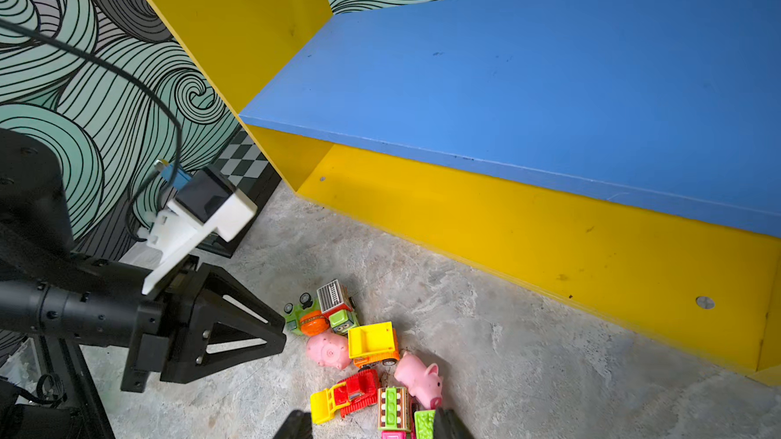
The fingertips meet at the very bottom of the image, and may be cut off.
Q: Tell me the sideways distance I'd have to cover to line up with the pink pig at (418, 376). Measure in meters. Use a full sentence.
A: The left-right offset of the pink pig at (418, 376) with respect to the end effector is 0.042m right.
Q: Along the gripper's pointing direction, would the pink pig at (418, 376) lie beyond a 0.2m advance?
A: Nope
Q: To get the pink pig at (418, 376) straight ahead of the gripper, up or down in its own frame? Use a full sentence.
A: For pointing at the pink pig at (418, 376), the required vertical shift in the gripper's frame is down.
